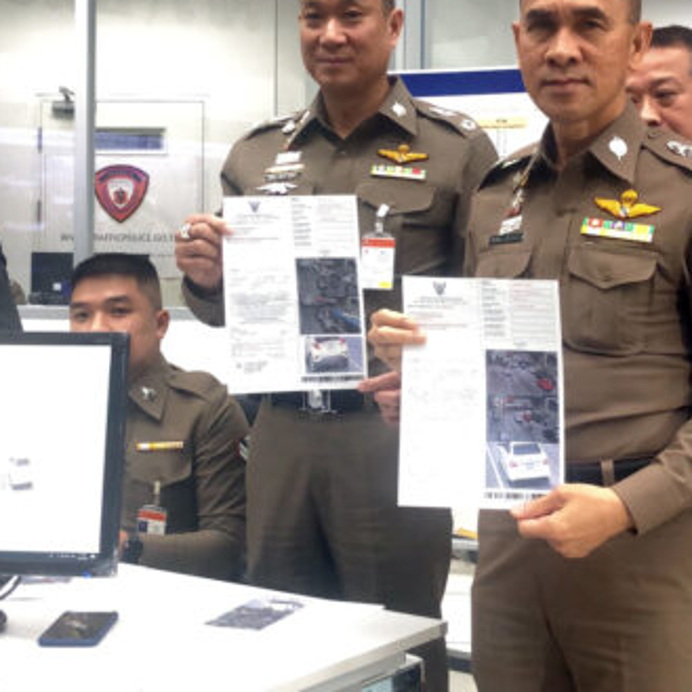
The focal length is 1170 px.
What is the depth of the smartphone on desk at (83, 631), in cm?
171.1
